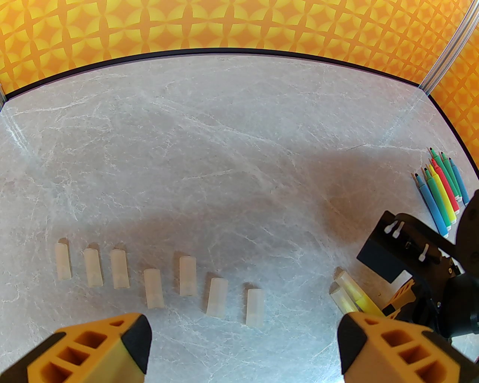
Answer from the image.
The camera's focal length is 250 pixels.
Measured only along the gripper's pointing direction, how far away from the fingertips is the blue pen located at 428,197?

21 centimeters

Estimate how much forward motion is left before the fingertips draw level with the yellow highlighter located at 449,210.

20 centimeters

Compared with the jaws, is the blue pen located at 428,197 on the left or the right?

right

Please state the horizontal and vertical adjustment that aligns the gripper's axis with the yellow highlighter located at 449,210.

39 centimeters right, 8 centimeters down

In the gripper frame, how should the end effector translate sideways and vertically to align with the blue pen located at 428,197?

32 centimeters right, 6 centimeters down

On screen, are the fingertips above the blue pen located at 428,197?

no

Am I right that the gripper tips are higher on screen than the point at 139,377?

yes

